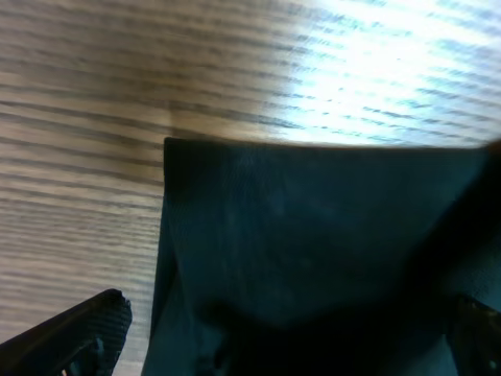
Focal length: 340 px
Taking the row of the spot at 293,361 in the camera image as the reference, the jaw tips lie above it.
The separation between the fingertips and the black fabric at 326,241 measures 0.047m.
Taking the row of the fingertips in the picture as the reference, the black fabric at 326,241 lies above it.
